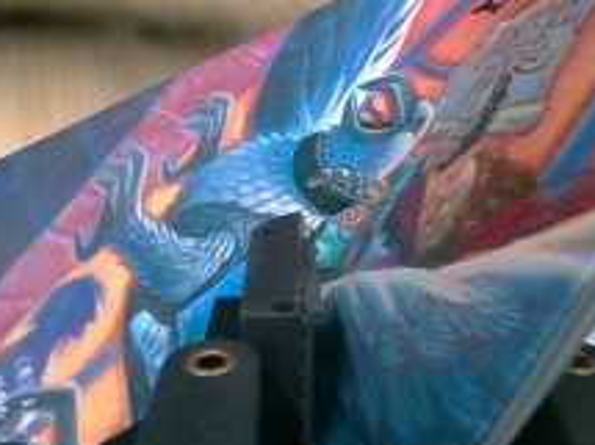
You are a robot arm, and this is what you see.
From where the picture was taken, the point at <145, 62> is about thirty-two centimetres away.
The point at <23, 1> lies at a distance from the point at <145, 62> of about eleven centimetres.
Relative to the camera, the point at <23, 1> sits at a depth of thirty-six centimetres.
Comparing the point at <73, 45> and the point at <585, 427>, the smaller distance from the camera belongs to the point at <585, 427>.
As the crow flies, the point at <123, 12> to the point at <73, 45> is four centimetres.
